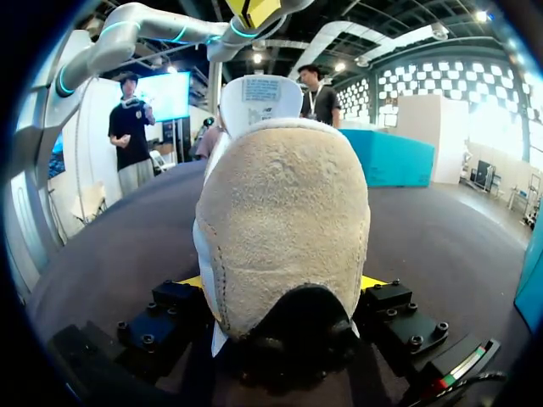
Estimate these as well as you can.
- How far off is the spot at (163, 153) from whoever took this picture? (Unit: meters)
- It's roughly 3.23 m from the lens.
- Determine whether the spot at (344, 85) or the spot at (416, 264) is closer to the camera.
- The spot at (416, 264).
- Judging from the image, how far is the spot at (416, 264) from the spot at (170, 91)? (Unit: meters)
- My estimate is 2.50 m.
